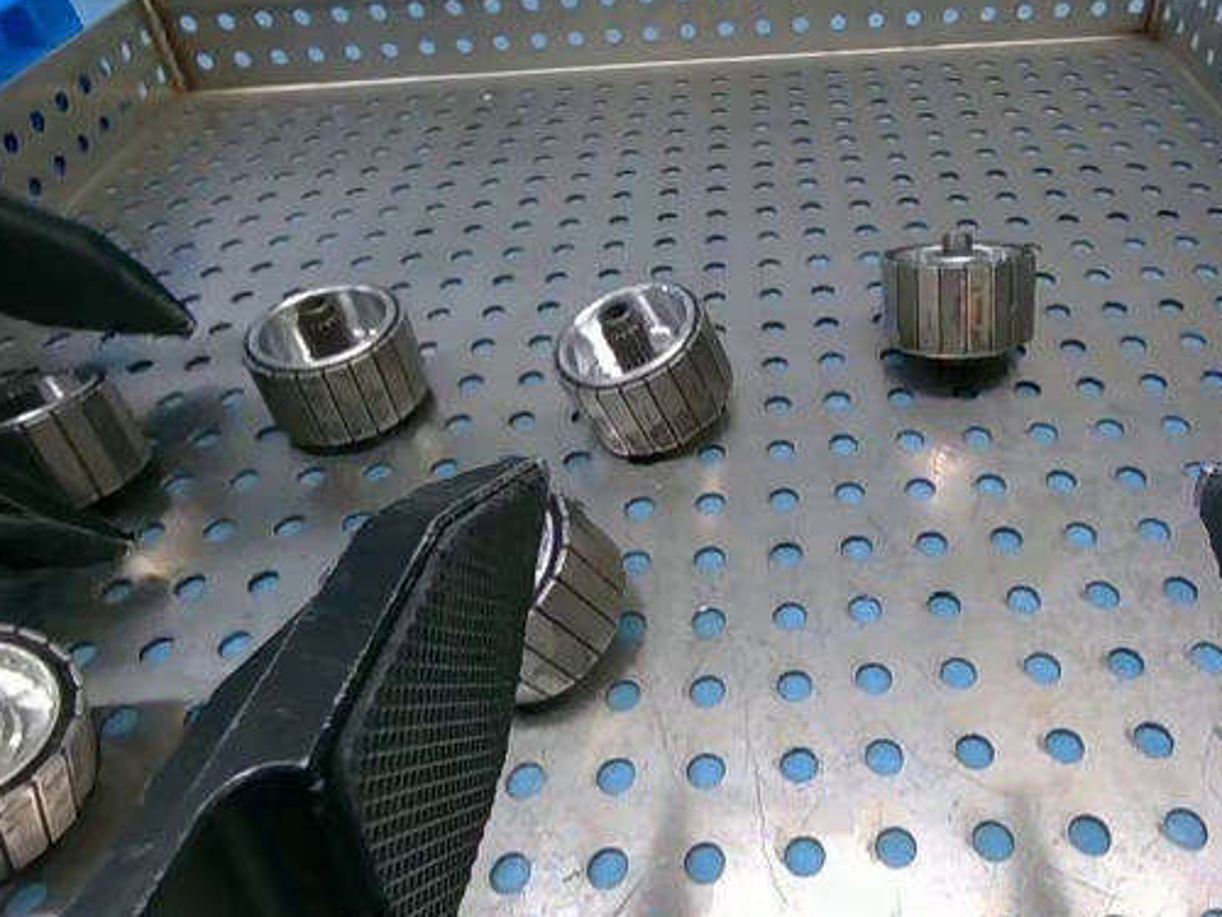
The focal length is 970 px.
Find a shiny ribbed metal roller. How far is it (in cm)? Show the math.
Position in the image: (333, 355)
Endpoints: (264, 401), (408, 329)
Apparent size = √((408 - 264)² + (401 - 329)²) = 161 px
Real size ≈ 3.5 cm
Depth = focal length × real size / apparent size = 970 × 3.5 / 161 = 21.1 cm
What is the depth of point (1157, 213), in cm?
28.4
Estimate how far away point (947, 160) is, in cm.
31.3
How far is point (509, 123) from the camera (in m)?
0.354
